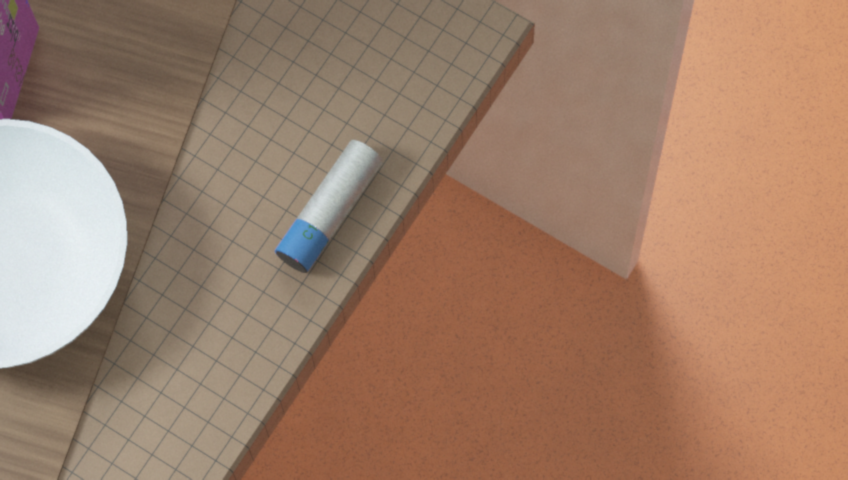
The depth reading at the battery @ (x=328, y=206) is 1059 millimeters.
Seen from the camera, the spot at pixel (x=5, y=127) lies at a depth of 1056 millimeters.
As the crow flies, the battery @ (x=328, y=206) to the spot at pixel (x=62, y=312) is 132 millimeters.
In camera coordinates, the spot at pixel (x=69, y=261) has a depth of 1065 millimeters.
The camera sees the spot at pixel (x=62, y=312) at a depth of 1054 millimeters.
